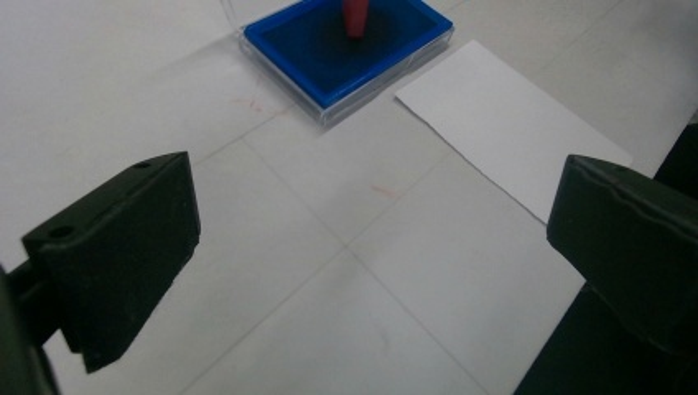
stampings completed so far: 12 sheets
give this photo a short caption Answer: robot gripper over a white tabletop
What's the camera's distance to the tray near 346,50 in millimetres? No need to be exact. Tell me briefly. Answer: It's 241mm away.
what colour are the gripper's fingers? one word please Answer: black
camera to the surface at 405,292 distance pls
Answer in millimetres. No need to be exact. Tell me briefly. Answer: Roughly 185mm.
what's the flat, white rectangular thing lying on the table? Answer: it looks like a piece of paper or card.
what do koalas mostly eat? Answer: koalas mostly eat eucalyptus leaves.
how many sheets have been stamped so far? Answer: 12 sheets
